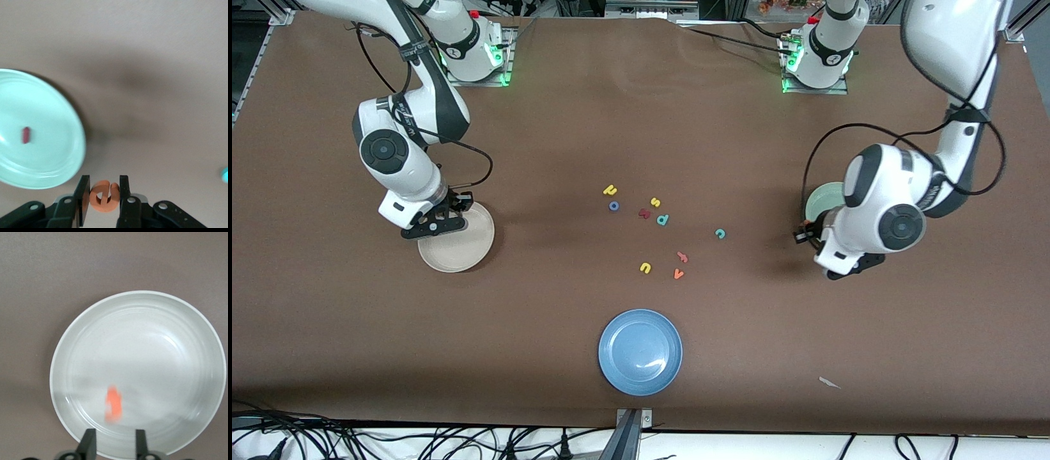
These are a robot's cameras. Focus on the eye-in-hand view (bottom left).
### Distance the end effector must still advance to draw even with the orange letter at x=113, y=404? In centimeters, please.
Approximately 9.7 centimeters.

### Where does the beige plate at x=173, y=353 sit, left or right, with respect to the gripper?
Right.

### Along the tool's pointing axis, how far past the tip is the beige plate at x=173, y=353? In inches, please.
Approximately 3.9 inches.

